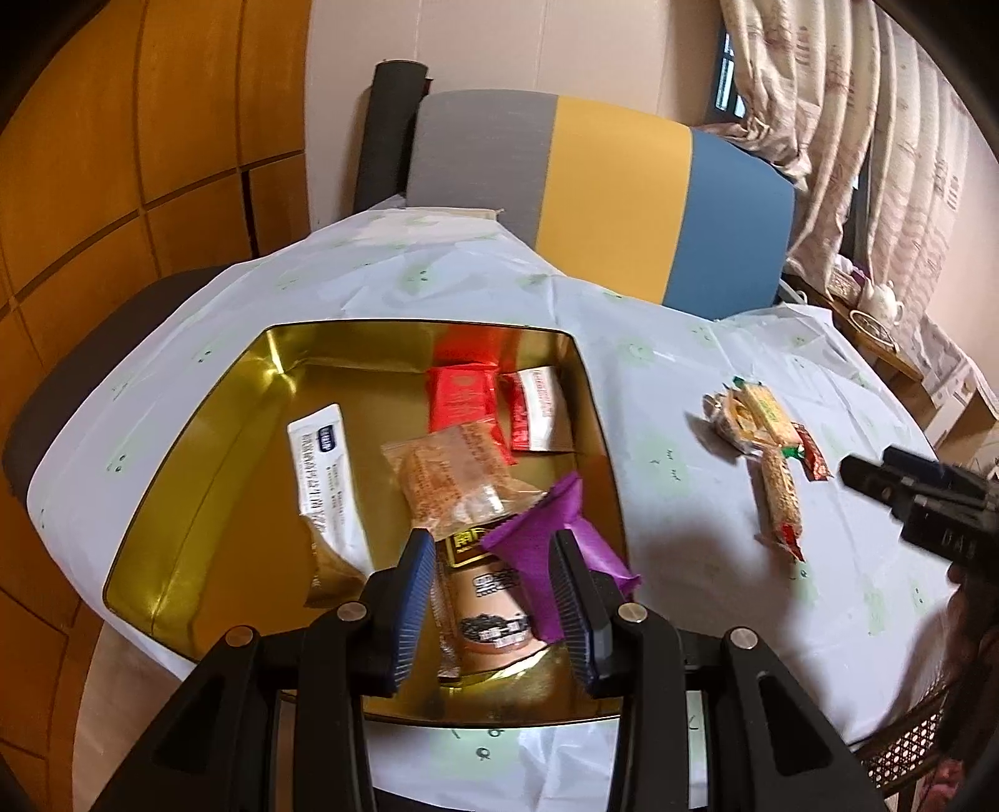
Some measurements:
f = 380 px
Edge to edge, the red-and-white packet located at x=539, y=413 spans 4.3 centimeters.
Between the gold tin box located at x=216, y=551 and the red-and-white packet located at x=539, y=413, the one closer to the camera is the gold tin box.
